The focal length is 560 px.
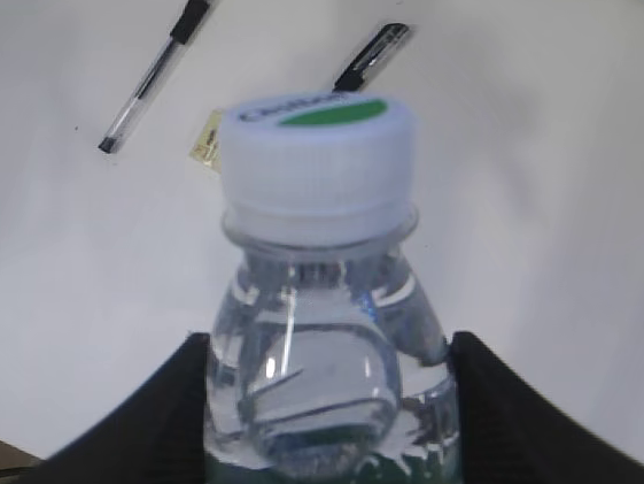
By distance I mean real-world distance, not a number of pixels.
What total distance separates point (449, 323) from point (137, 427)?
0.854ft

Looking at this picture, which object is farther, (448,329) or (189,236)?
(189,236)

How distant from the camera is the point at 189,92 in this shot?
353 mm

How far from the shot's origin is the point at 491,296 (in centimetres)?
31.8

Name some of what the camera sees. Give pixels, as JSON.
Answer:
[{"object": "water bottle", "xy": [315, 266]}]

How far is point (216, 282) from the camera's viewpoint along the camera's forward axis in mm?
348

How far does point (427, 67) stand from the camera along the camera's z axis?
32.7 cm

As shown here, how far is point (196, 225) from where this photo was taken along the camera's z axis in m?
0.351

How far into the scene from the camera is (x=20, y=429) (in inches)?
14.65

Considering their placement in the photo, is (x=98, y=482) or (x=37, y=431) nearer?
(x=98, y=482)

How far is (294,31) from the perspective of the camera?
341 mm

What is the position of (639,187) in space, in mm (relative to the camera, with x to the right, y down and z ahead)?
(173, -29, 306)

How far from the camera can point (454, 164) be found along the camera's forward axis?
1.061 ft

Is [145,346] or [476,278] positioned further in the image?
[145,346]

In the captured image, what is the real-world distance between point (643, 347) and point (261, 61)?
272 millimetres

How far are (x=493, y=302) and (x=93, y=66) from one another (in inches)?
11.35

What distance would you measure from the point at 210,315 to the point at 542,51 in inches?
9.77

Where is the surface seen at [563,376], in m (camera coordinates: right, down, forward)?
(0.133, 0.074, 0.311)
